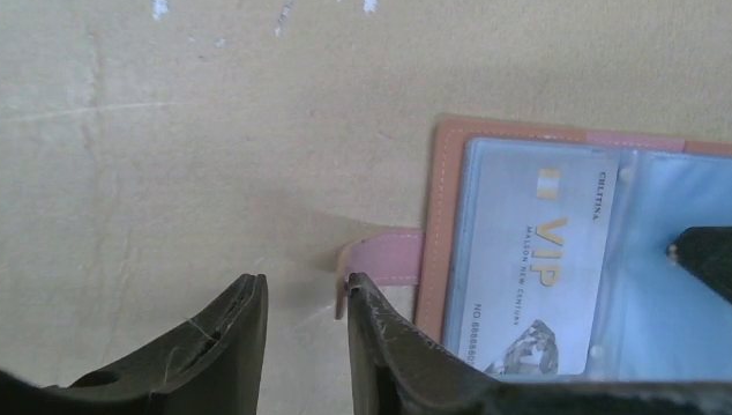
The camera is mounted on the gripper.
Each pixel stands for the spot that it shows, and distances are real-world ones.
The Euclidean distance from pixel x=208, y=258 to pixel x=54, y=369 measures 69 millimeters.
Of pixel x=589, y=274 and pixel x=16, y=112, the camera is farther from pixel x=589, y=274.
Pixel x=260, y=108 is at a depth of 171 millimeters.
The distance separating pixel x=589, y=274 and pixel x=260, y=108 is roughly 146 millimeters.
The distance from the camera to pixel x=208, y=258 is 176 millimeters.
